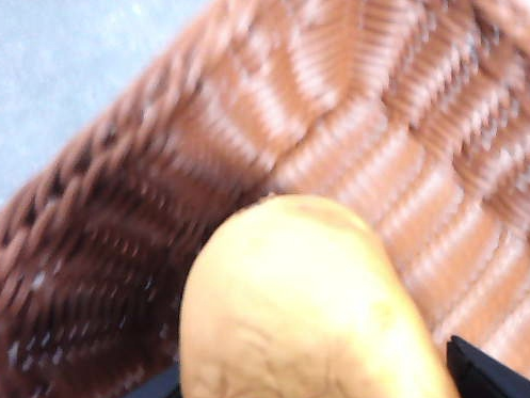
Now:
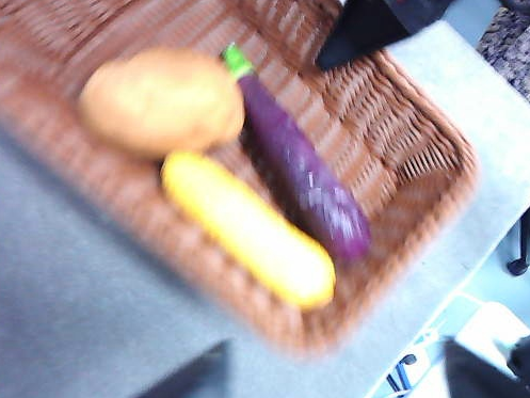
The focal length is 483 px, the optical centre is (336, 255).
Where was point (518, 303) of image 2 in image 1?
out of view
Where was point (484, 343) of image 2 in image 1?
out of view
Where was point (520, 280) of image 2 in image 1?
out of view
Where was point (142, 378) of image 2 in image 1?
out of view
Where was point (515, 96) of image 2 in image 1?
out of view
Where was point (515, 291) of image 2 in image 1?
out of view
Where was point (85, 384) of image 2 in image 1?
out of view
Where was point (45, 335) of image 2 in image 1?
out of view
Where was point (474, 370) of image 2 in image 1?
on the gripper
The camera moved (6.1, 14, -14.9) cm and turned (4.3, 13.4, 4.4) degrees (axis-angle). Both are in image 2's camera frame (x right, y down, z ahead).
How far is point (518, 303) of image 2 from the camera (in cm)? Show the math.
In image 1: out of view, so can't triangulate
Depth by eye ≈ 165.8 cm
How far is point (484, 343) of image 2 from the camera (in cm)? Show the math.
In image 1: out of view, so can't triangulate
Depth by eye ≈ 54.0 cm
